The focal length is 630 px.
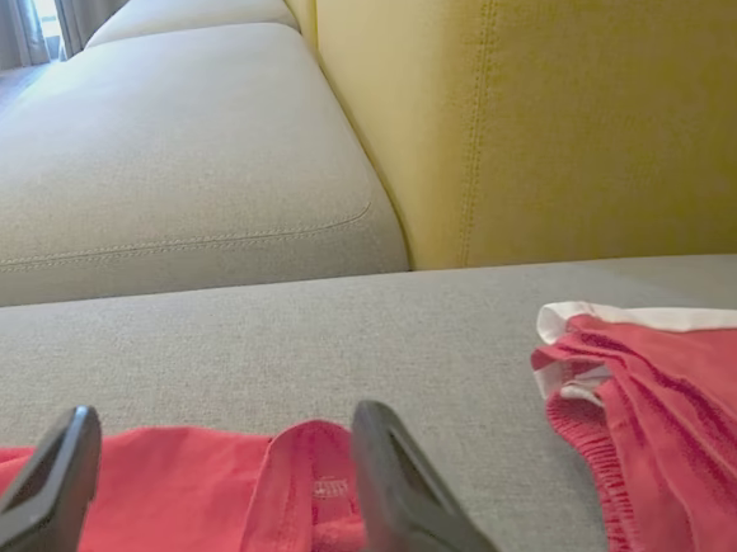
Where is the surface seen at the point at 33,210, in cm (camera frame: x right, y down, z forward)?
(-33.3, -7.2, 59.2)

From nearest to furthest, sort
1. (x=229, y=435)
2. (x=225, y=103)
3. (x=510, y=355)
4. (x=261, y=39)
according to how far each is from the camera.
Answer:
(x=229, y=435)
(x=510, y=355)
(x=225, y=103)
(x=261, y=39)

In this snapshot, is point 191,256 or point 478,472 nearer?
point 478,472

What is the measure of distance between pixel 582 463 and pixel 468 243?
0.330 m

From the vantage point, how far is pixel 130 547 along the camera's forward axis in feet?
0.668

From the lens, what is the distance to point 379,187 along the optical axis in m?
0.684

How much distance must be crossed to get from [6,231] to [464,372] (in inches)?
18.79

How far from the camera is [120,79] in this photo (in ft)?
3.446

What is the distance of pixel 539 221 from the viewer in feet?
1.849

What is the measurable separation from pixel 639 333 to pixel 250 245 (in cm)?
38.5

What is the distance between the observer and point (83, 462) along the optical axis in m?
0.086

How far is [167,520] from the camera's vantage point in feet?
0.695

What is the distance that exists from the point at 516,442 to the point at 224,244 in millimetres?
372

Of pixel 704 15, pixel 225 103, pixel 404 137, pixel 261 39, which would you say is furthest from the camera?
pixel 261 39

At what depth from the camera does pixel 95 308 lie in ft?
1.318

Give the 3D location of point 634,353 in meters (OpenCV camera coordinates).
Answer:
(0.087, 0.027, 0.234)

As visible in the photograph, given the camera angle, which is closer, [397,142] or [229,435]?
[229,435]

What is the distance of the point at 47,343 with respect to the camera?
0.345 meters

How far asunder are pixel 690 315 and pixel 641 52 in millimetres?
286

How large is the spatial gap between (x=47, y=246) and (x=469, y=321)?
40.7cm

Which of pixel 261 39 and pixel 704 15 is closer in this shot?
pixel 704 15

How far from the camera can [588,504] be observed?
0.247 metres

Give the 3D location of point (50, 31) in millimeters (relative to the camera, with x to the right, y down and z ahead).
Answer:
(-1727, -1365, 3351)
